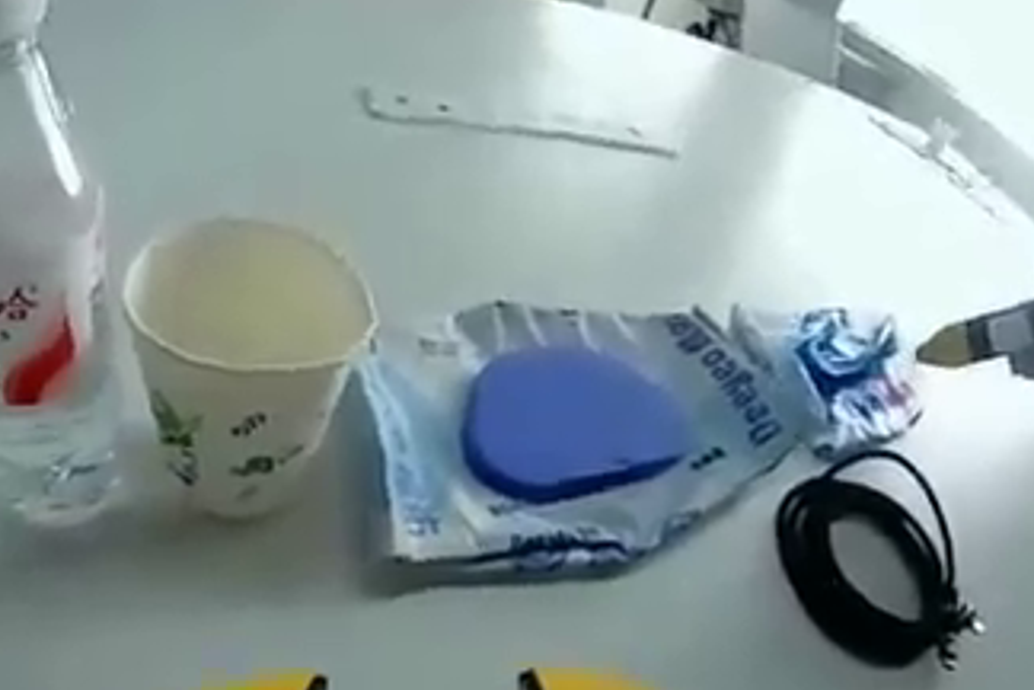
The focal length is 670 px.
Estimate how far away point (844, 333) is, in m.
0.370
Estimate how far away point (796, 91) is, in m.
1.070
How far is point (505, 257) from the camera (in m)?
0.371
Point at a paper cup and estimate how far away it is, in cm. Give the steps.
Location: (253, 321)
Endpoints: (224, 220), (296, 482)
Apparent size = √((296 − 224)² + (482 − 220)²) = 272 px
Physical size ≈ 8.6 cm
Distance = focal length × physical size ÷ apparent size = 670 × 8.6 ÷ 272 = 21.2 cm
